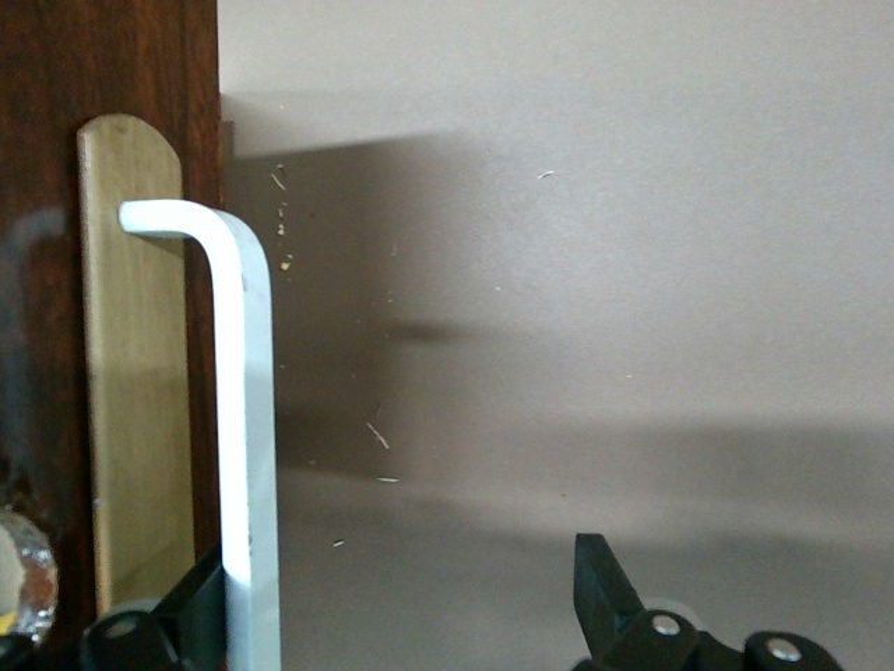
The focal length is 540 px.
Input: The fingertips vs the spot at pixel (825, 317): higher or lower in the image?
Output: Lower.
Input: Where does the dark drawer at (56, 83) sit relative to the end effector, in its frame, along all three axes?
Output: Left 0.081 m / up 0.125 m / back 0.029 m.
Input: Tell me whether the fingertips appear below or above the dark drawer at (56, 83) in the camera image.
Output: Below.
